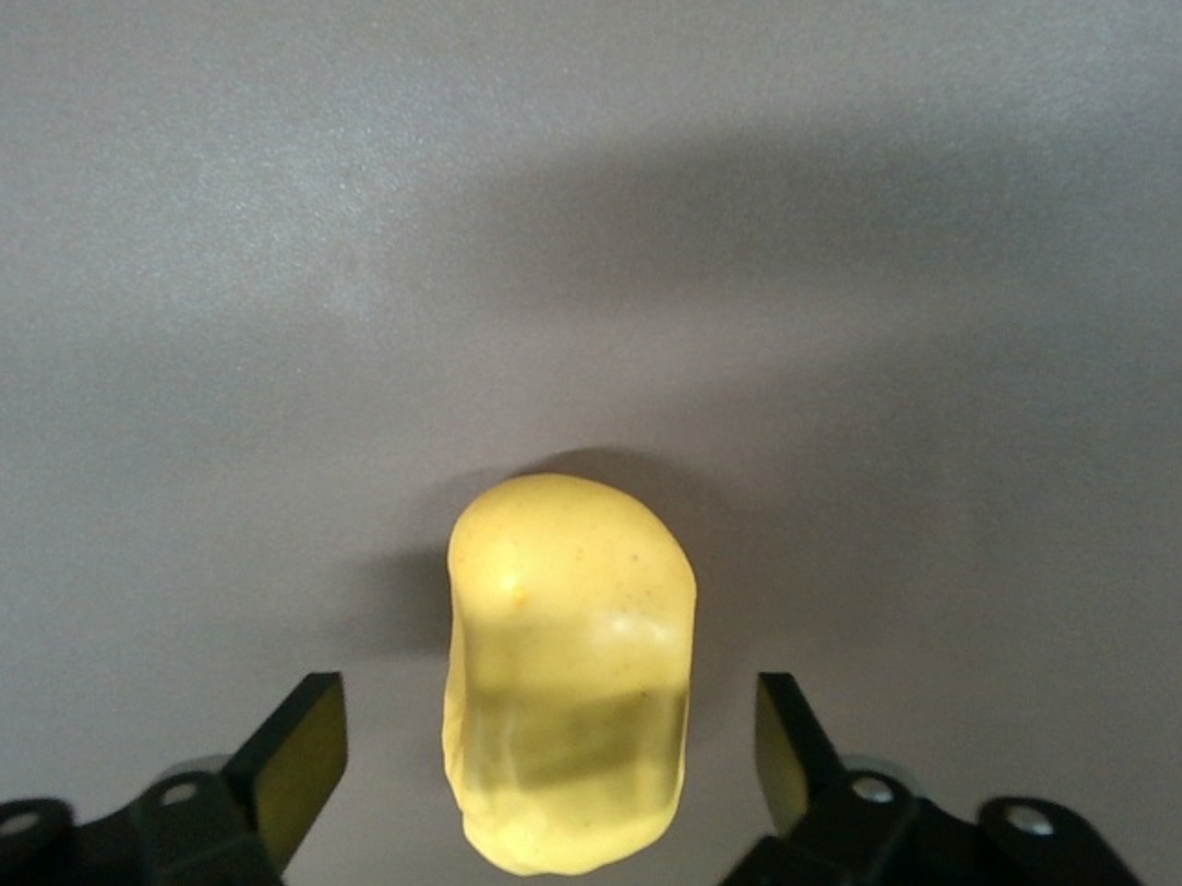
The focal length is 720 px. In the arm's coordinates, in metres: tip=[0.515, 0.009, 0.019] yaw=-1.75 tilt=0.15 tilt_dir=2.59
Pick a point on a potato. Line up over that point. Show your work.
Potato: at (569, 646)
Spot straight below the gripper: (551, 721)
Gap right in the image ≈ 0.006 m
Gap up in the image ≈ 0.028 m
Image right, in the arm's axes = (cos(yaw), sin(yaw)) = (cos(-1.75), sin(-1.75)) = (-0.178, -0.984)
Image up, in the arm's axes = (-sin(yaw), cos(yaw)) = (0.984, -0.178)
Move = gap right · image right + gap up · image up = 0.006 · (-0.178, -0.984) + 0.028 · (0.984, -0.178) = (0.026, -0.011) m
Target = tip + move = (0.515, 0.009) + (0.026, -0.011) = (0.541, -0.002) m
Distance to move = √(0.026² + (-0.011)²) = 0.028 m
Lined up already (within 0.02 m)? 0.028 ≥ 0.02, so no
